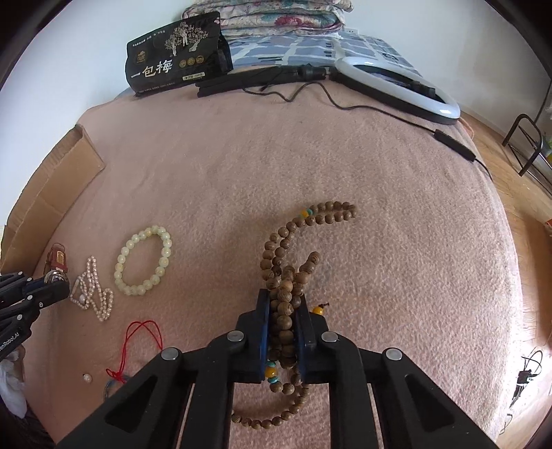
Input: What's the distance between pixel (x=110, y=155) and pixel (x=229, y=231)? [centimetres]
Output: 26.0 cm.
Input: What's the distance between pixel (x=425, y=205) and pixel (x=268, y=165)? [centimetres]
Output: 14.7 cm.
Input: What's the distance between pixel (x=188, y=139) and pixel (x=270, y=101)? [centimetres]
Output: 12.1 cm.
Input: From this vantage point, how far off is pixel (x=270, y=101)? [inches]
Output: 9.6 in.
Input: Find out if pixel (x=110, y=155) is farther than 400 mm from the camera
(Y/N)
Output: N.
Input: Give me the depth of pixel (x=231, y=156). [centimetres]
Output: 19.3 cm.
